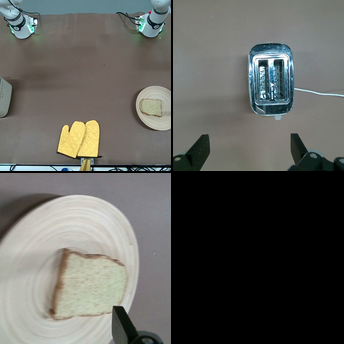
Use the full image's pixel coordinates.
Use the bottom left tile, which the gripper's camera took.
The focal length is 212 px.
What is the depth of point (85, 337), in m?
0.40
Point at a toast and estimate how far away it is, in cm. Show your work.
Location: (90, 285)
Edge pixels: (84, 316), (95, 254)
Size in pixels = sqrt((95 - 84)**2 + (316 - 254)**2) = 63 px
Real size ~ 11.1 cm
Depth = focal length * real size / size in pixels = 212 * 11.1 / 63 = 37.4 cm
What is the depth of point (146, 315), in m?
0.54
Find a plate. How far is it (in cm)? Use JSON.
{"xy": [23, 285], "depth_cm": 31.3}
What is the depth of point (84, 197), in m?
0.32
